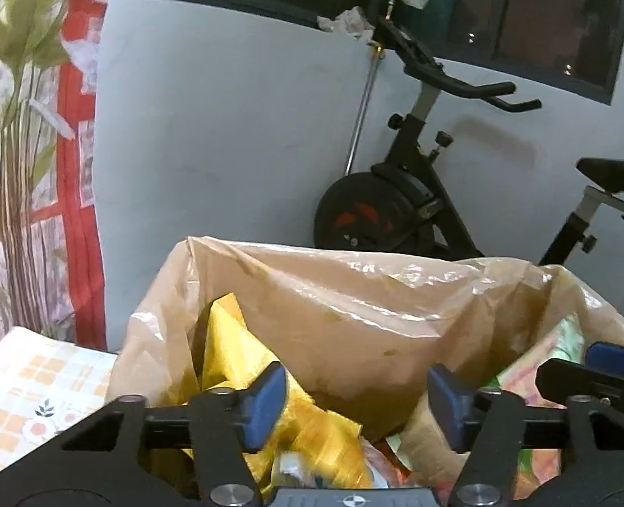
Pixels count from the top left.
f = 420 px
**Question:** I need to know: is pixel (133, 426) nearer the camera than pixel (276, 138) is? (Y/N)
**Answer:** Y

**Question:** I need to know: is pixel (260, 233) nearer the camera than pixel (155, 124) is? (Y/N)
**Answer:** N

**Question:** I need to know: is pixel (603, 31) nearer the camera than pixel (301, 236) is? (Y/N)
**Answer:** Y

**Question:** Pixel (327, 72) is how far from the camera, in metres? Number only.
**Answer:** 1.43

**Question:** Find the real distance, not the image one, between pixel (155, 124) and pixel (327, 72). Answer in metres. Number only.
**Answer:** 0.71

